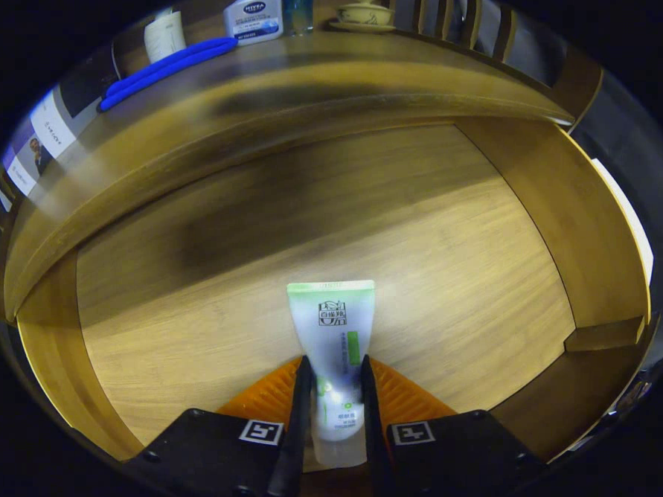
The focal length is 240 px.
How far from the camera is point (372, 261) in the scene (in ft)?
0.514

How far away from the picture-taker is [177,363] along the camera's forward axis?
0.421ft

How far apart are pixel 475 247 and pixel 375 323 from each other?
0.099m

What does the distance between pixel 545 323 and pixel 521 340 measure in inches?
1.30

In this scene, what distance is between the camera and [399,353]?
133 millimetres

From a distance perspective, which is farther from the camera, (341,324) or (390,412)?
(341,324)

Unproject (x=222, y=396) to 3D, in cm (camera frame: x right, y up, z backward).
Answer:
(-7.4, -11.1, -12.1)

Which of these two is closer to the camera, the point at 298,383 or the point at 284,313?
the point at 298,383

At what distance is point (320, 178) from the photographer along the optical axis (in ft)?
0.600

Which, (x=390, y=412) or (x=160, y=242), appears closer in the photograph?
(x=390, y=412)

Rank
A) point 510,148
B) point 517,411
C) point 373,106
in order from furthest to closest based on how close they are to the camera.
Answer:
point 510,148 → point 517,411 → point 373,106

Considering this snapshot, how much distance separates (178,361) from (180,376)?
1.3cm

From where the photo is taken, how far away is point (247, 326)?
141 mm

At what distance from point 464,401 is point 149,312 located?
0.795 feet

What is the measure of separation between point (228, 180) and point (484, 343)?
0.797ft

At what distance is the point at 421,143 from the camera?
0.651 feet

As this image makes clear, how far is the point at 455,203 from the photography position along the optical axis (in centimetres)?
17.3

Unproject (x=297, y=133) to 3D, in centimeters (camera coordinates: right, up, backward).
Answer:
(-1.2, 4.5, -7.4)

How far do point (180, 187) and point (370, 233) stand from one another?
0.175m

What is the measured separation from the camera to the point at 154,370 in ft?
0.409

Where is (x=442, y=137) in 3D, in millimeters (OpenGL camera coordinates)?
(109, 131, -204)

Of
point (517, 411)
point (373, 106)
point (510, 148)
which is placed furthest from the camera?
point (510, 148)

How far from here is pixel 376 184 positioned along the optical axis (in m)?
0.180
